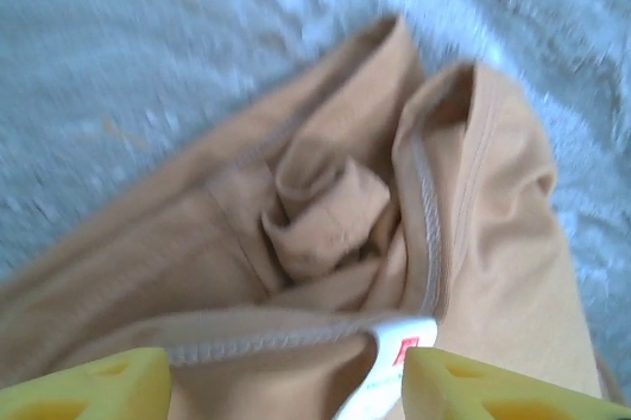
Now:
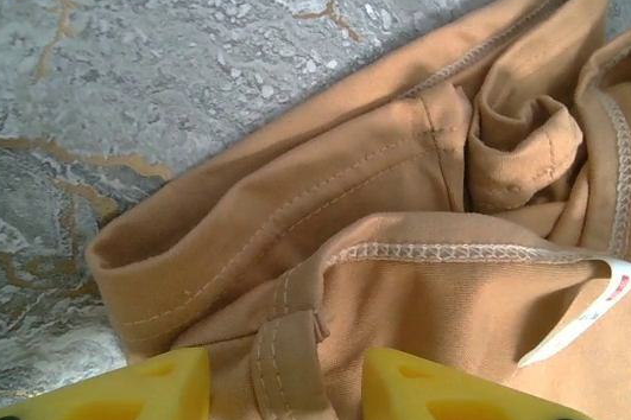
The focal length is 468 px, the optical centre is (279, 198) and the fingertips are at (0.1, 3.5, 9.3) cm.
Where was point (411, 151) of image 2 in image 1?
[212, 236]
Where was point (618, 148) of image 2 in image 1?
[423, 201]
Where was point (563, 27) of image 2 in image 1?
[365, 89]
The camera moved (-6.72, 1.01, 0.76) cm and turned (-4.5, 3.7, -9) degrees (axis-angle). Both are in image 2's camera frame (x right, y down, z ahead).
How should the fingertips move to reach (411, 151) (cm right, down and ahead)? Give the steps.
Same point in image 1: (212, 236)
Lens distortion: small
Without the rotation = (212, 236) rotated by (4.5, -3.7, 9) degrees = (179, 186)
Disparity in x = 179 - 411 = -232 px
Pixels from centre = 179 - 279 = -100 px
Depth = (focal length * move right - pixels from centre * move ahead) / disparity = (468 * (-6.72) - (-100) * 0.76) / (-232) = (-3144.96 - (-76)) / (-232) = -3068.96 / (-232) = 13.2 cm
Right of the camera = (x - centre x) * depth / focal length = (411 - 279) * 13.2 / 468 = 3.7 cm
Down from the camera = (y - centre y) * depth / focal length = (151 - 198) * 13.2 / 468 = -1.3 cm
From the fingertips = (right, down, depth) - fingertips = (3.7, -1.3, 13.2) - (0.1, 3.5, 9.3) = (3.6, -4.8, 3.9) cm
Would closing now pinch that exact spot? no
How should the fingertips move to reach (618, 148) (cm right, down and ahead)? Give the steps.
Same point in image 1: (423, 201)
Lens distortion: small
Without the rotation = (423, 201) rotated by (4.5, -3.7, 9) degrees = (391, 184)
Disparity in x = 391 - 618 = -227 px
Pixels from centre = 391 - 279 = 112 px
Depth = (focal length * move right - pixels from centre * move ahead) / disparity = (468 * (-6.72) - 112 * 0.76) / (-227) = (-3144.96 - 85.12) / (-227) = -3230.08 / (-227) = 14.2 cm
Right of the camera: about 10.5 cm
Down from the camera: about -1.5 cm
From the fingertips = (right, down, depth) - fingertips = (10.5, -1.5, 14.2) - (0.1, 3.5, 9.3) = (10.4, -5.0, 4.9) cm
Would closing now pinch that exact spot? no
